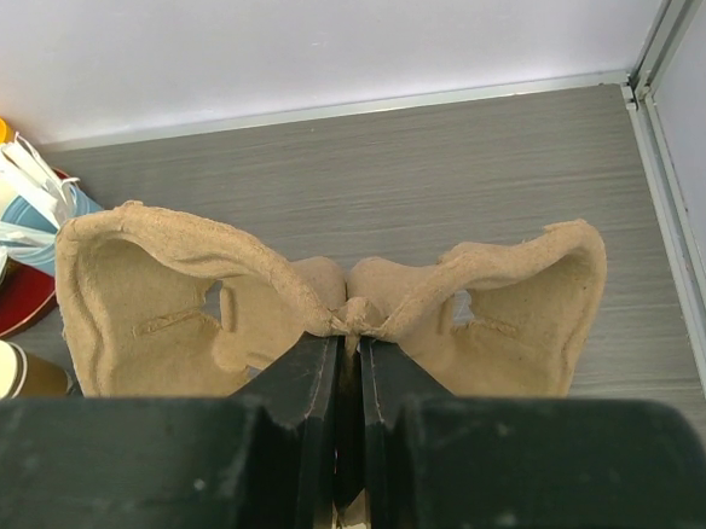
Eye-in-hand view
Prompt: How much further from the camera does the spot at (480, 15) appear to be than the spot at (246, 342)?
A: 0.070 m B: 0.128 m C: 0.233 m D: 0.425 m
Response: D

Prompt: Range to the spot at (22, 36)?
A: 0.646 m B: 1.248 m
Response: A

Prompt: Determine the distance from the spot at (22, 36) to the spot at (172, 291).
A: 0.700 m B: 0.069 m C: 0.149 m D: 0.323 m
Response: A

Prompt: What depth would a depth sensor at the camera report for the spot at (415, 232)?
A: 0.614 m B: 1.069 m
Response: A

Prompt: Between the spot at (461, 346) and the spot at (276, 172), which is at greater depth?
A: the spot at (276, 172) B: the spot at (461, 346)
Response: A

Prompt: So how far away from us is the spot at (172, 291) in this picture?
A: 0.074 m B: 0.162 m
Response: B

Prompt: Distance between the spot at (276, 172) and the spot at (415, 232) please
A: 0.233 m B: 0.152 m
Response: A

